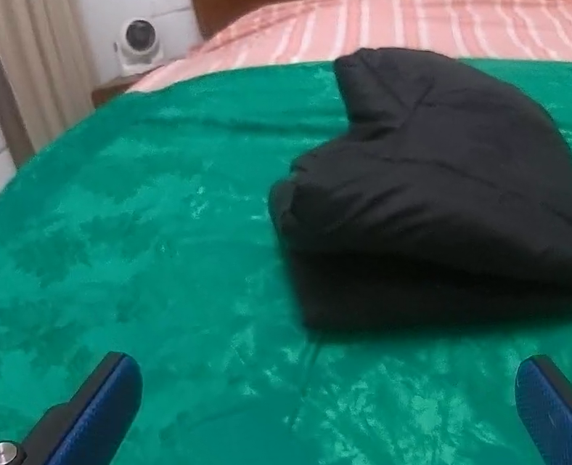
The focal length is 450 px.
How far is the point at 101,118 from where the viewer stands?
1204 mm

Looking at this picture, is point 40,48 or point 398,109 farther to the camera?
point 40,48

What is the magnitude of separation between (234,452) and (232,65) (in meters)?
1.339

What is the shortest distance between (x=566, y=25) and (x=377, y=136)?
58.10 inches

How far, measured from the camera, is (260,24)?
1.863 m

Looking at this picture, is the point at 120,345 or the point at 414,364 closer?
the point at 414,364

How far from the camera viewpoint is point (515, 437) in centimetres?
27.2

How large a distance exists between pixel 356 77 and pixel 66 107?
2630 millimetres

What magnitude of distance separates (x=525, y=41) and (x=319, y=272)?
133.2 cm

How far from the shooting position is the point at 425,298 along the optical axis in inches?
14.12

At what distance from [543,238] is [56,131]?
9.171 ft

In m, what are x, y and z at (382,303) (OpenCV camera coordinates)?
(0.081, 0.061, 0.370)

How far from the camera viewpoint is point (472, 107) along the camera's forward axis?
0.415 meters

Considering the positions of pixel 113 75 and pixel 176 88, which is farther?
pixel 113 75

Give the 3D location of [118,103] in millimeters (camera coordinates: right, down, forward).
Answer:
(-537, -403, 1302)

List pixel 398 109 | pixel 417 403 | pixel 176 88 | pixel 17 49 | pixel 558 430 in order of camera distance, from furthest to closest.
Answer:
pixel 17 49 > pixel 176 88 > pixel 398 109 > pixel 417 403 > pixel 558 430

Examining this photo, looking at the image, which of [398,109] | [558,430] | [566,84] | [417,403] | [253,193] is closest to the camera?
[558,430]

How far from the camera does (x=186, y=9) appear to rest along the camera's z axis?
2.212m

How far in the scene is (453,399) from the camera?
12.39 inches

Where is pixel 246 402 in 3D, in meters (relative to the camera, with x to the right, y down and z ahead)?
(-0.036, 0.145, 0.360)

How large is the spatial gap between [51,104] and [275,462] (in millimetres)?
2741

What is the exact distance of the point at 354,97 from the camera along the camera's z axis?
45.4cm

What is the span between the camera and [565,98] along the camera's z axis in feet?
2.575
